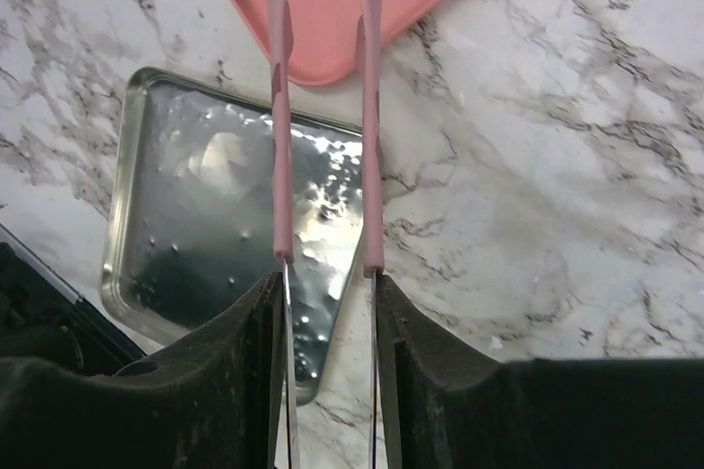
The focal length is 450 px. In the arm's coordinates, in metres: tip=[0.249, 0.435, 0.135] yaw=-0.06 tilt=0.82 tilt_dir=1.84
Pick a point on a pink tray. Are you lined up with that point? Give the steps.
Pink tray: pixel (326, 59)
Going straight down, the gripper lands at: (405, 237)
Error right in the picture ≈ -0.044 m
Error up in the picture ≈ 0.103 m
Picture right, in the arm's axes = (cos(yaw), sin(yaw)) = (cos(-0.06), sin(-0.06)) = (0.998, -0.060)
Picture up, in the arm's axes = (-sin(yaw), cos(yaw)) = (0.060, 0.998)
Move = error right * picture right + error up * picture up = -0.044 * (0.998, -0.060) + 0.103 * (0.060, 0.998) = (-0.038, 0.105) m
Target = tip + move = (0.249, 0.435) + (-0.038, 0.105) = (0.211, 0.540) m
Distance to move = sqrt((-0.038)^2 + 0.105^2) = 0.112 m
Lined up (within 0.02 m)? 0.112 >= 0.02, so no
